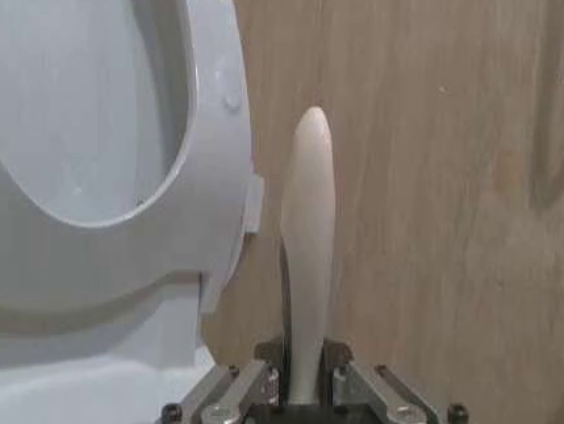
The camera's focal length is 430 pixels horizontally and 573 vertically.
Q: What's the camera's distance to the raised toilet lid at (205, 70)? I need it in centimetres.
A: It's about 46.4 centimetres away.
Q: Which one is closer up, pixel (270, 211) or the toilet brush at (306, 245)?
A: Pretty sure it's the toilet brush at (306, 245).
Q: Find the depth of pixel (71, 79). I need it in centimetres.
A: It's roughly 43.8 centimetres from the lens.
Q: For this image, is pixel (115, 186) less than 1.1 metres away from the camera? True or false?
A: true
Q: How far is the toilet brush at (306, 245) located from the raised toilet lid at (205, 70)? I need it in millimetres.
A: 328 millimetres
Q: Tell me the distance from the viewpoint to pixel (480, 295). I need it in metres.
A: Approximately 0.621 metres.
